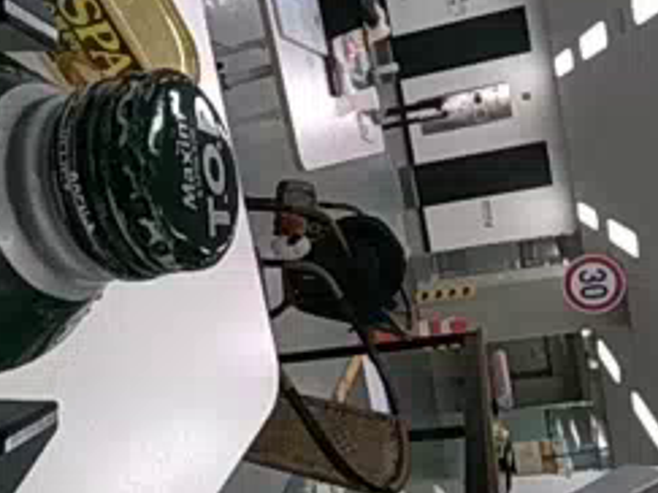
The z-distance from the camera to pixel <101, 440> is 28.4 cm.
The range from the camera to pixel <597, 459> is 843.6 cm.
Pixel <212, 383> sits 39.7 cm from the camera.
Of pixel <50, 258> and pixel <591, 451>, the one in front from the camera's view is pixel <50, 258>.
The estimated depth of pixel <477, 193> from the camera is 814.7 cm.
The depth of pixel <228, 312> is 43.4 cm.
